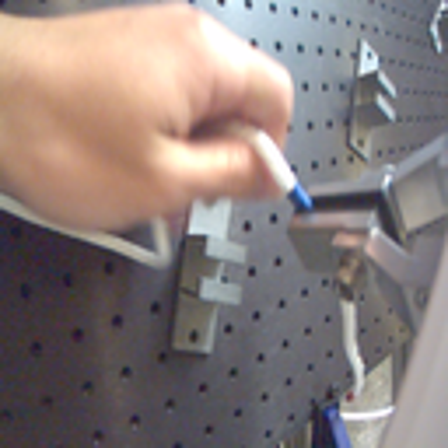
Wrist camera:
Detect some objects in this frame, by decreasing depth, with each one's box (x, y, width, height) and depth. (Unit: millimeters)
- metal bracket: [350, 38, 46, 123], 320 mm
- metal bracket: [172, 200, 73, 154], 205 mm

